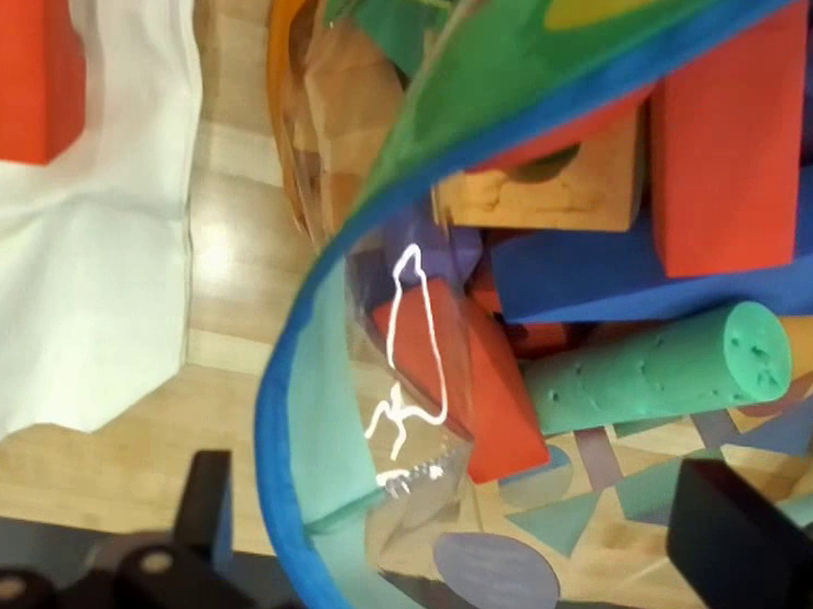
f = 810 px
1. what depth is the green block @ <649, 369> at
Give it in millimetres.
320 mm
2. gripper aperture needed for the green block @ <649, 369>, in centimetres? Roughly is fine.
4 cm
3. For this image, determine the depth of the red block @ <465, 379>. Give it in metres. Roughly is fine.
0.35 m
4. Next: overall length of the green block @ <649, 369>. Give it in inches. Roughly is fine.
4 in
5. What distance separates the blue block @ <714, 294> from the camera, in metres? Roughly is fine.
0.30 m
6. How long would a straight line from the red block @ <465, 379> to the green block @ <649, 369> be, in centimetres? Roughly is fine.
7 cm
